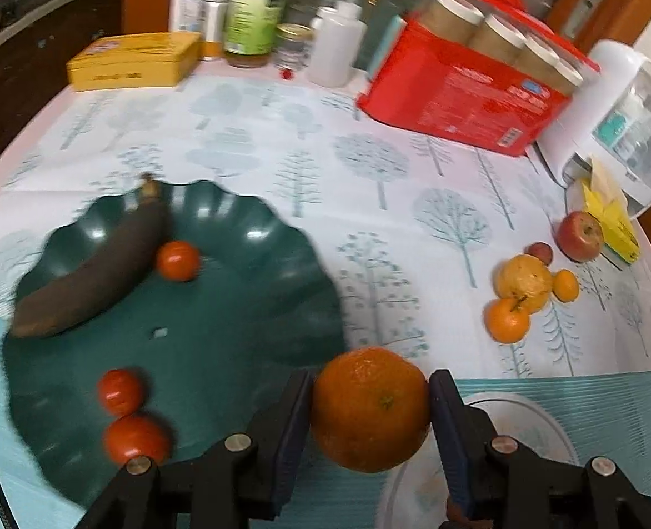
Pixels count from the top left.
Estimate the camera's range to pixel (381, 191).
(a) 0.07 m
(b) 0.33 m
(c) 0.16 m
(b) 0.33 m
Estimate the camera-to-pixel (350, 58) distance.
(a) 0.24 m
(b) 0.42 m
(b) 0.42 m
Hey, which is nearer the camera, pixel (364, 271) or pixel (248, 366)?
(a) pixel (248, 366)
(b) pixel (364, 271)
(a) pixel (248, 366)
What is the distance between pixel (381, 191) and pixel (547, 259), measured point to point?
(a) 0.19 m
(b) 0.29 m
(a) 0.19 m
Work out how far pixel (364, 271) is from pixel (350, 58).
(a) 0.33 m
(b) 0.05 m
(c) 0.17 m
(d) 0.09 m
(a) 0.33 m
